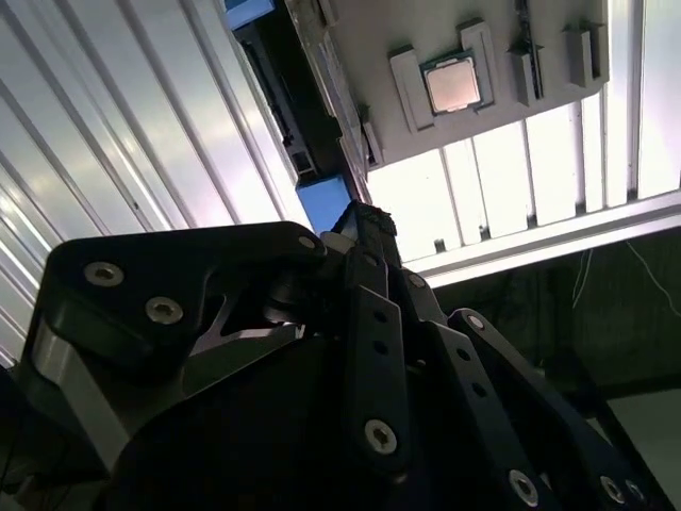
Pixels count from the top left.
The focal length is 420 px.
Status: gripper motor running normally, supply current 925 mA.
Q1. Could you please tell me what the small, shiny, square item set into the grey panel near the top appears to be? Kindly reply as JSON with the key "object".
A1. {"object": "computer processor chip"}

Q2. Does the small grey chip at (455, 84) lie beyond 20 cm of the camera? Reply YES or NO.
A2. YES

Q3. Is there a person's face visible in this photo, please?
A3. No, there isn't.

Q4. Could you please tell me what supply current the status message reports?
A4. The reported supply current is 925 mA.

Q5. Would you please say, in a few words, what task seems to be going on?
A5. Possibly handling computer parts.

